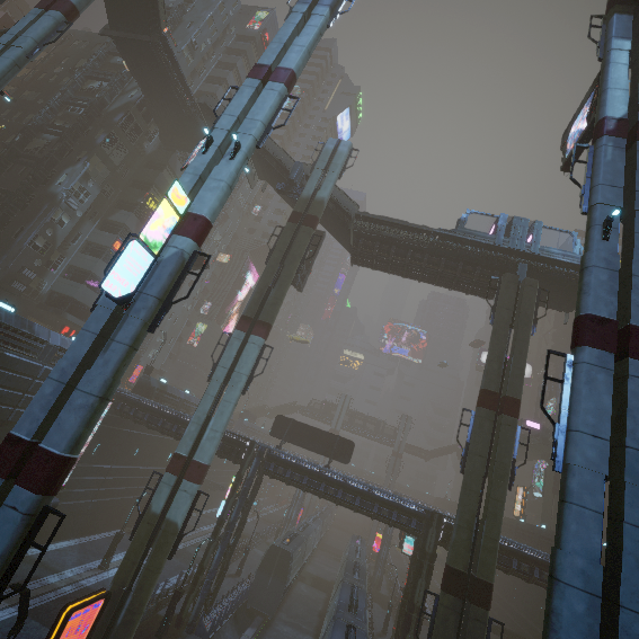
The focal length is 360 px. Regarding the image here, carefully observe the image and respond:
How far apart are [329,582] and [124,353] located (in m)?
49.8

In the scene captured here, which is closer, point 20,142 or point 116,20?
point 116,20

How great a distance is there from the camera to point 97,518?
110 ft

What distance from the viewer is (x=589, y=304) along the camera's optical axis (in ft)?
35.4

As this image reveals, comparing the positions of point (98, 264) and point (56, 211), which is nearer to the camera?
point (56, 211)

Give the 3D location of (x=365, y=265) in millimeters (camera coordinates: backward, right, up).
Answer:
(-30043, 3942, 4583)

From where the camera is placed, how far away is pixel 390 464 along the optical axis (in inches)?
2954

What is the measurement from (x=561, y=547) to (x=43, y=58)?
196ft

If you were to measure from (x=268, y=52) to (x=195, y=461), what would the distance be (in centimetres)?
2186

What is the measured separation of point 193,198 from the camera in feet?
48.7

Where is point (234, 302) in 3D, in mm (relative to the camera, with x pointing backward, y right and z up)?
(-76670, -17595, 3674)

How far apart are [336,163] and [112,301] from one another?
70.5 feet

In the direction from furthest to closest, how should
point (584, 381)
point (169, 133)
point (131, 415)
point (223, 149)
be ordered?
point (169, 133)
point (131, 415)
point (223, 149)
point (584, 381)

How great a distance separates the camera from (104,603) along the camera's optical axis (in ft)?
51.2

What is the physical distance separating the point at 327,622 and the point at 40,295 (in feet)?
124

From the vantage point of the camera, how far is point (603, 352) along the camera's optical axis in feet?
33.4

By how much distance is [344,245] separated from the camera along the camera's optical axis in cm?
3210

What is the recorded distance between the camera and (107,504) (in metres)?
33.9

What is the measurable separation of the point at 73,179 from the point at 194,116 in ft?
41.7

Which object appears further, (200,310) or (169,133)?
(200,310)

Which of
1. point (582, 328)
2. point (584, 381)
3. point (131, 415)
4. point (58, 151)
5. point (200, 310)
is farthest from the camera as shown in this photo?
point (200, 310)

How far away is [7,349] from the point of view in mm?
21885

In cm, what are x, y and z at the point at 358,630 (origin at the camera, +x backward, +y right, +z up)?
(-2131, 235, -1808)
